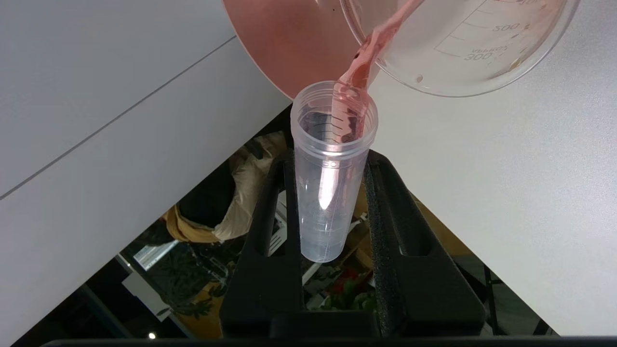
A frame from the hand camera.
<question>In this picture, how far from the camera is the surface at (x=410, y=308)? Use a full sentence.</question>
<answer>In this image, the depth of the surface at (x=410, y=308) is roughly 0.066 m.</answer>
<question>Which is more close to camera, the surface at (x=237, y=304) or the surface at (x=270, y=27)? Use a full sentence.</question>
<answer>Of the two, the surface at (x=237, y=304) and the surface at (x=270, y=27), the one nearest the camera is the surface at (x=237, y=304).</answer>
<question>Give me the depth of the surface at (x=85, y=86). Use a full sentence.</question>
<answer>The surface at (x=85, y=86) has a depth from the camera of 0.298 m.</answer>
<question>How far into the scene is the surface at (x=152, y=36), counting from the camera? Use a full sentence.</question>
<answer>In camera coordinates, the surface at (x=152, y=36) has a depth of 0.318 m.</answer>
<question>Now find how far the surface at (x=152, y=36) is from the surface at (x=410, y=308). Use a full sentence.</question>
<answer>From the surface at (x=410, y=308) to the surface at (x=152, y=36) it is 0.353 m.</answer>
